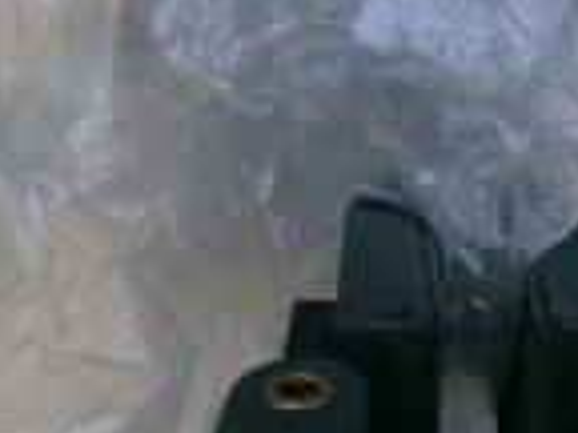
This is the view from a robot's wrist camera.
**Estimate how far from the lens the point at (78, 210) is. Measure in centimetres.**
18 centimetres

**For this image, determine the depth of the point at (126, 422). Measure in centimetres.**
17 centimetres

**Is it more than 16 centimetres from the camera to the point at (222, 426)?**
no

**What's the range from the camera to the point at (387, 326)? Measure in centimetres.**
8 centimetres

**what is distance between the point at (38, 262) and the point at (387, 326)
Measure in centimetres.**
12 centimetres

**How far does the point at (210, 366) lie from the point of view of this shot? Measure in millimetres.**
169 millimetres

